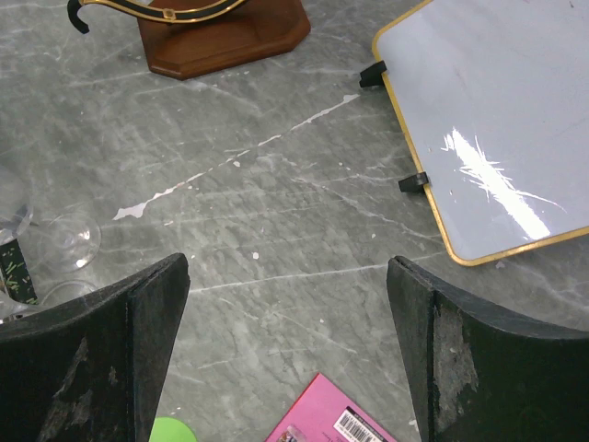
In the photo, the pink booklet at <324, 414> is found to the right of the gripper.
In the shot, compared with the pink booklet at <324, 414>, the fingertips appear higher.
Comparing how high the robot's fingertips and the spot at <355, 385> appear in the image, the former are higher.
